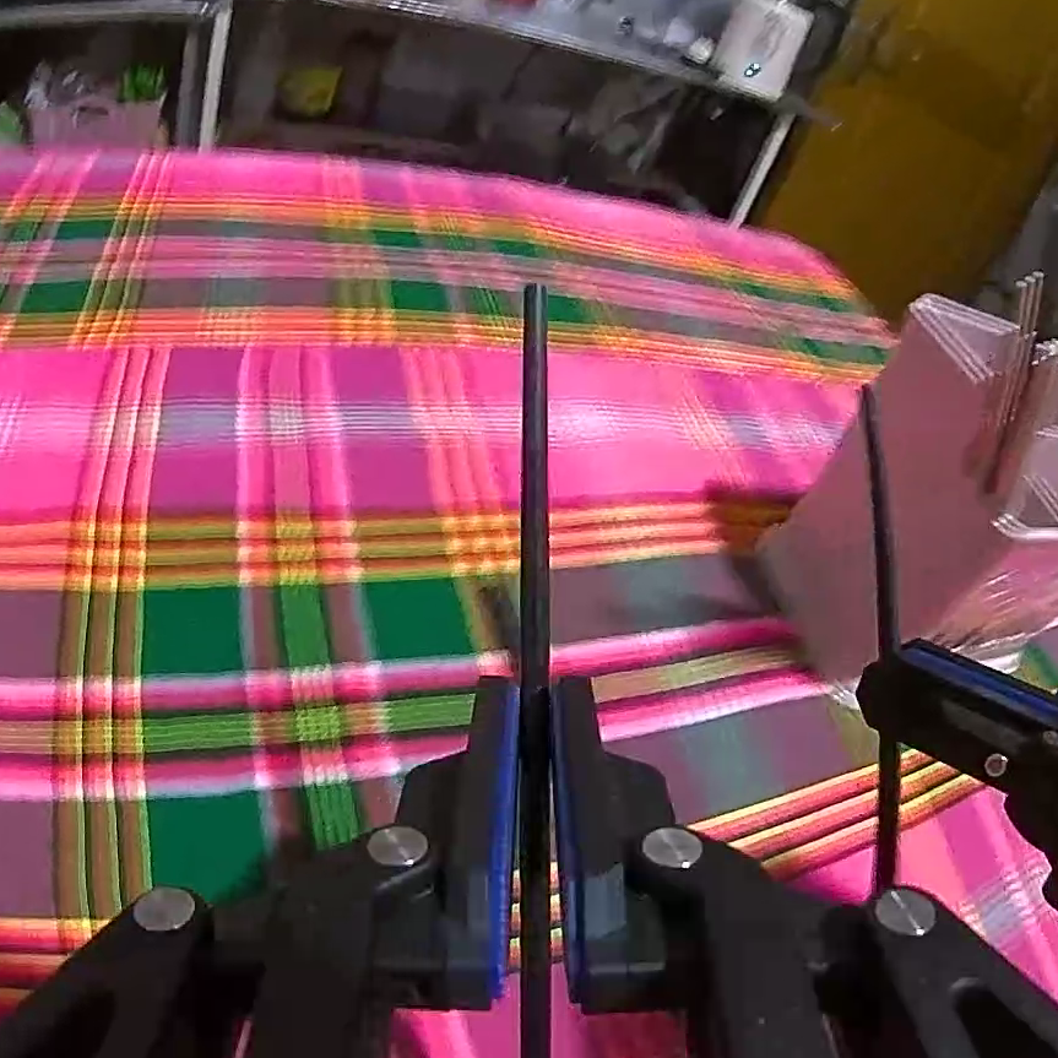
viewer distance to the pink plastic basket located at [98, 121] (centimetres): 89
